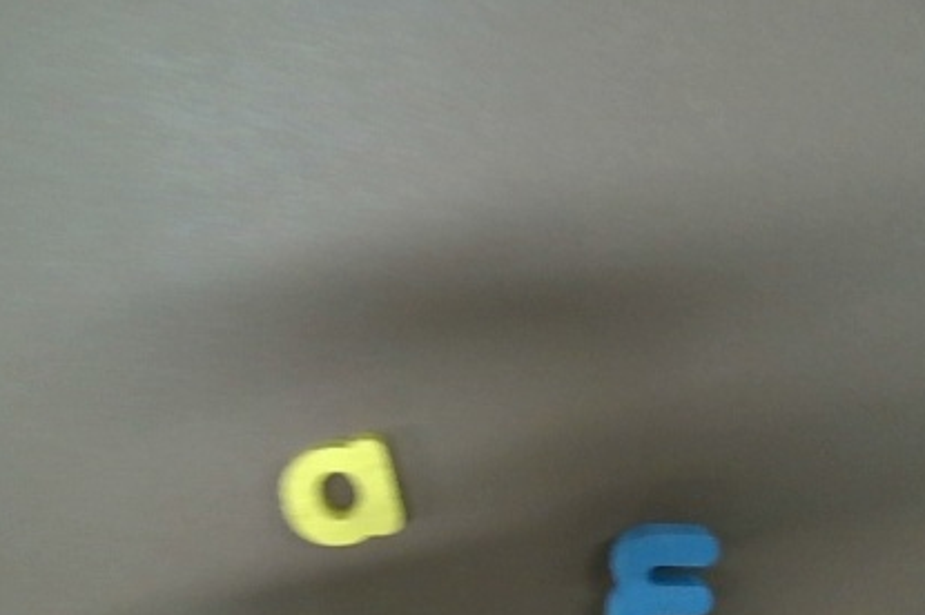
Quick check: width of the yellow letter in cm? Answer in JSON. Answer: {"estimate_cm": 2.8}
